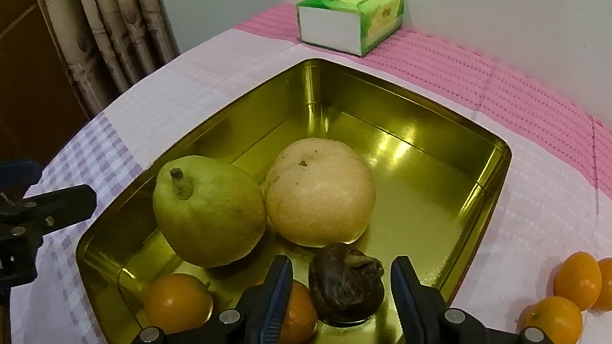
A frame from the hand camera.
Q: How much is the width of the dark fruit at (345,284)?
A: 0.035 m.
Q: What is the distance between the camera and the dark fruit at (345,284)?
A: 0.122 m.
